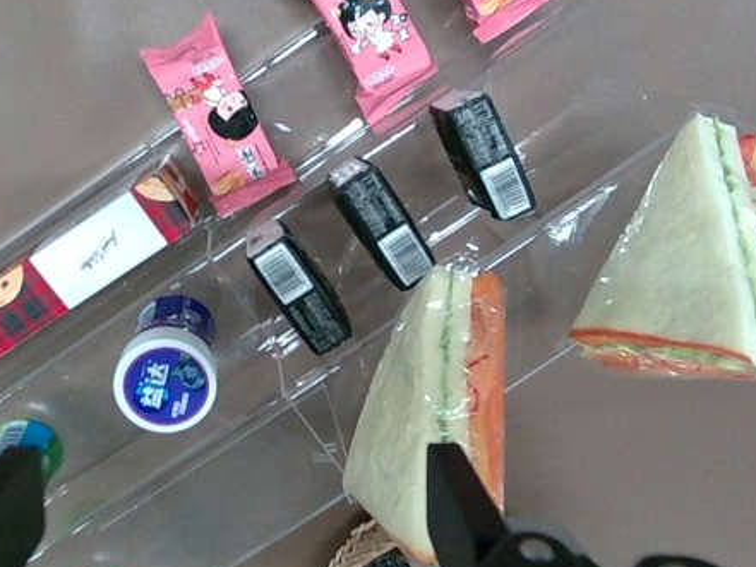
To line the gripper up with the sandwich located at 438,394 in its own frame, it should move 0.08 m to the right and 0.05 m down.
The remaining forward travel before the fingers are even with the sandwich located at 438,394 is 0.16 m.
